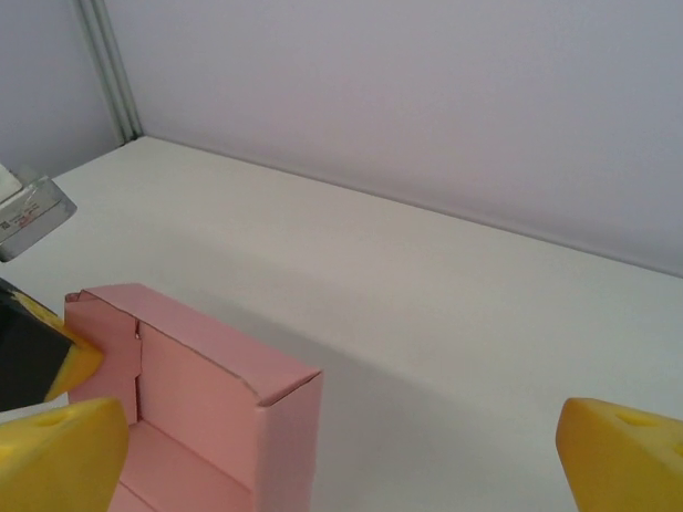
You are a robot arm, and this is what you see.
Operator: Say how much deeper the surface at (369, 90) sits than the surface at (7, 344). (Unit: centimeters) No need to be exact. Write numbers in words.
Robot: thirty-six centimetres
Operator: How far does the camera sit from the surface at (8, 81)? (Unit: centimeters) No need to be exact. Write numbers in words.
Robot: sixty-five centimetres
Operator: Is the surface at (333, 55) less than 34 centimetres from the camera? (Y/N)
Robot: N
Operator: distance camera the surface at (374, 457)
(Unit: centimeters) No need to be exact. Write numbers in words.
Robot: thirty-two centimetres
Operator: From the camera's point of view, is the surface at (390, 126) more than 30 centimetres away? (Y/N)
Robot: Y
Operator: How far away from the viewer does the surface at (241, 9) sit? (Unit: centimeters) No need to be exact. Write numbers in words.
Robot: sixty centimetres
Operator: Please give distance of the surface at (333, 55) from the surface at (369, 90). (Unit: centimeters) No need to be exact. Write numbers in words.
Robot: seven centimetres
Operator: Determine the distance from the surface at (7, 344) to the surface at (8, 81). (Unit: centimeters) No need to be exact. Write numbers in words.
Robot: sixty-three centimetres
